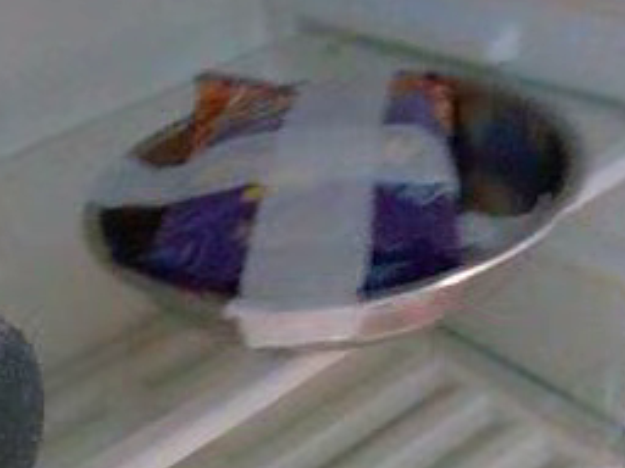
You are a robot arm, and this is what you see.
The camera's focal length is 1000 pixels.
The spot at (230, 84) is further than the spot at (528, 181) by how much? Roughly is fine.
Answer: Along the optical axis, the spot at (230, 84) is offset behind the spot at (528, 181) by 7cm.
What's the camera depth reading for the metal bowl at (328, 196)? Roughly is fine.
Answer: The distance from the camera to the metal bowl at (328, 196) comes out to 31cm.
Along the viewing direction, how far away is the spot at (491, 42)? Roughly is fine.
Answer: The z-distance from the camera to the spot at (491, 42) is 46cm.
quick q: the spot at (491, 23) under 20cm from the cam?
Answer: nope
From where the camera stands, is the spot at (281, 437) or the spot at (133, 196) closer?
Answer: Of the spot at (133, 196) and the spot at (281, 437), the one nearer the lens is the spot at (133, 196).
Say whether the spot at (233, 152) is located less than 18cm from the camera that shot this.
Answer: nope
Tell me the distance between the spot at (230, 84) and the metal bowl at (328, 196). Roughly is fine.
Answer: The distance from the spot at (230, 84) to the metal bowl at (328, 196) is 10cm.
